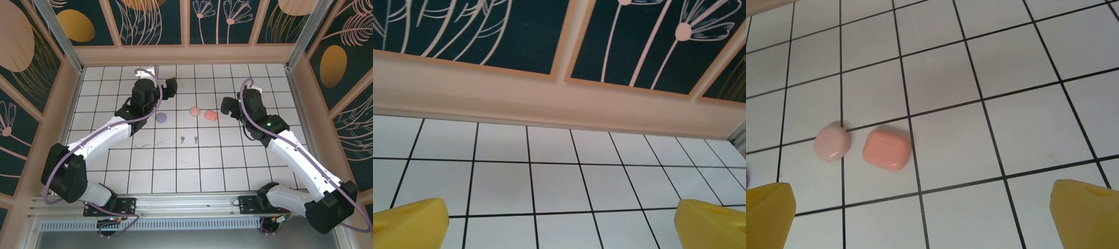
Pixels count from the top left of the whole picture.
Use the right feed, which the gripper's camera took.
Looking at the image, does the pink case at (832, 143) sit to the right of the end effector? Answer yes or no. No
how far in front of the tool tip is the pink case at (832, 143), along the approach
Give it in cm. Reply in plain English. 21.4 centimeters forward.
